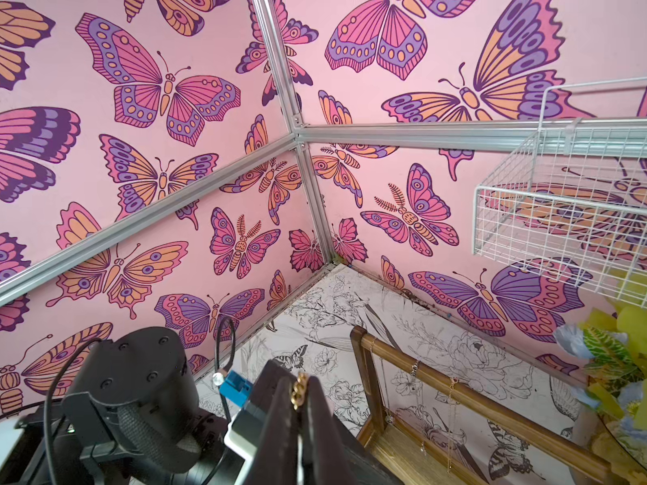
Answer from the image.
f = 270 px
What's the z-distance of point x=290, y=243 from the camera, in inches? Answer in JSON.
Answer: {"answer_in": 33.1}
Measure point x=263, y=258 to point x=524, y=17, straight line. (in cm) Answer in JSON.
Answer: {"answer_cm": 67.3}
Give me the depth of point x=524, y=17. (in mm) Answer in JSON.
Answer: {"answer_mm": 346}
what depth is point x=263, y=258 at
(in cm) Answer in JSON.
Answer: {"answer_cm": 78.9}
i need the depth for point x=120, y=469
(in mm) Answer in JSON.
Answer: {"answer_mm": 190}
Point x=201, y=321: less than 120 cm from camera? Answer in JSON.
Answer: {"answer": true}
